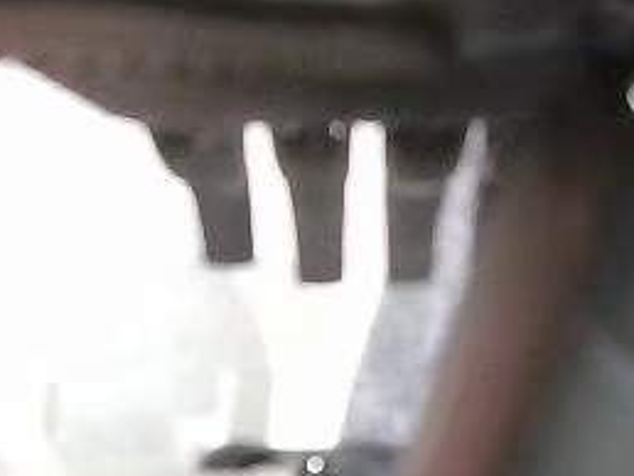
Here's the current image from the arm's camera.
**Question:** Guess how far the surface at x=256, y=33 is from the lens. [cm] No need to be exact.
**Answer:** 8 centimetres

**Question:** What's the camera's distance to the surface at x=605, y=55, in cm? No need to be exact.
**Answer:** 8 centimetres

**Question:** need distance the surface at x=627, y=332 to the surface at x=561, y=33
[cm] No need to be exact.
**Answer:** 3 centimetres

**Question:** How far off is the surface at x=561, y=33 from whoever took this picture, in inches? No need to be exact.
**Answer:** 3 inches

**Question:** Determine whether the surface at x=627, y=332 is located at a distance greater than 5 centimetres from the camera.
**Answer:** Yep

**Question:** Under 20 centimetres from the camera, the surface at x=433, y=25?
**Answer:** Yep

